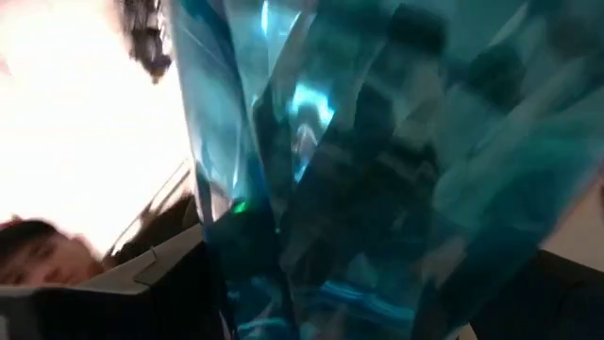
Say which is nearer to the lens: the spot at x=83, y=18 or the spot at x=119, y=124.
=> spot at x=83, y=18
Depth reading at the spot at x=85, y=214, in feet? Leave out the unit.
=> 7.8
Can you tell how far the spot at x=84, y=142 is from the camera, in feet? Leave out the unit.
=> 8.2
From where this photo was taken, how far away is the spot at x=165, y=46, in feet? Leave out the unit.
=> 8.2
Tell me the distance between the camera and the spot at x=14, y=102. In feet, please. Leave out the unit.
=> 7.1
